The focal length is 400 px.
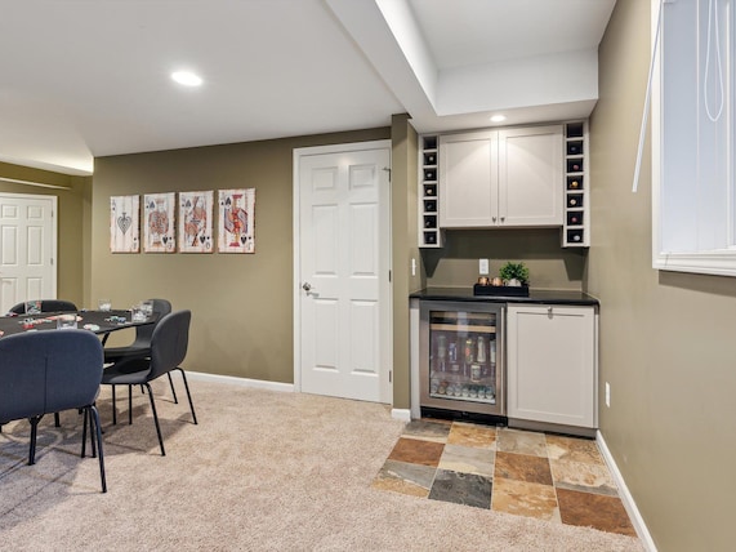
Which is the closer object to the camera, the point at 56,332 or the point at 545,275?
the point at 56,332

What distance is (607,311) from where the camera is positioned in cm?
228

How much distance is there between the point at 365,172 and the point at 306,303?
1.26 meters

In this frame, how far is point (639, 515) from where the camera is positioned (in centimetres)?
167

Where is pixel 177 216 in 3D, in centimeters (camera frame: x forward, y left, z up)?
(411, 191, 60)

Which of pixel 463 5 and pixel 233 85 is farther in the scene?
pixel 233 85

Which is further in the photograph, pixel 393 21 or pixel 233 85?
pixel 233 85

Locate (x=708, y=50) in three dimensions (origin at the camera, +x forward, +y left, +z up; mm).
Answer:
(1189, -1043, 689)

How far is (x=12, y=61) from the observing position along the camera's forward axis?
93.5 inches

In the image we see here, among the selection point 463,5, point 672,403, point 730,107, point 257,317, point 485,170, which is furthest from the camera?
point 257,317

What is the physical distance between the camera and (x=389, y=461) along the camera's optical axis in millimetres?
2356

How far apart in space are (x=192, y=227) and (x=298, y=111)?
1734mm

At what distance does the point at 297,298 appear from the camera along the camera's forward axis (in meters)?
3.62

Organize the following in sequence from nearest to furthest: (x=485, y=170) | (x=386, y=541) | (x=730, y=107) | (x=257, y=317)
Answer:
1. (x=730, y=107)
2. (x=386, y=541)
3. (x=485, y=170)
4. (x=257, y=317)

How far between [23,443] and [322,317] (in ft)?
6.96

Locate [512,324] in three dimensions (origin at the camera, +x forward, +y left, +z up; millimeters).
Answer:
(2723, -995, -333)

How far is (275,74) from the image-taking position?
8.14 feet

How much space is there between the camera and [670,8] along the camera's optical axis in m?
1.33

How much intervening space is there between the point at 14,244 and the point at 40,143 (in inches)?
79.1

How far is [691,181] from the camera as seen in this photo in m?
1.30

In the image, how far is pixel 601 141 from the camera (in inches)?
94.2

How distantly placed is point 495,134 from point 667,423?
7.38 feet

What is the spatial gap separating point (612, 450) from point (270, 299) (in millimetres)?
2864
